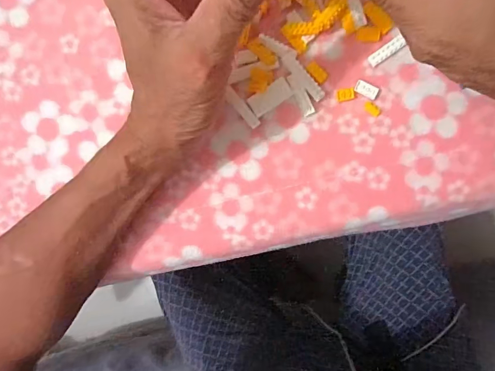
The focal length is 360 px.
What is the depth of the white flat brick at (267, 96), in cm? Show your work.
Edge pixels: (251, 110), (289, 84)
Actual size ≈ 3.4 cm
Apparent size = √((289 − 251)² + (110 − 84)²) = 46 px
Distance from the camera = focal length × actual size / apparent size = 360 × 3.4 / 46 = 26.6 cm
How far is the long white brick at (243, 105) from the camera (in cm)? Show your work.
Edge pixels: (226, 89), (258, 126)
Actual size ≈ 3.6 cm
Apparent size = √((258 − 226)² + (126 − 89)²) = 49 px
Distance from the camera = focal length × actual size / apparent size = 360 × 3.6 / 49 = 26.4 cm
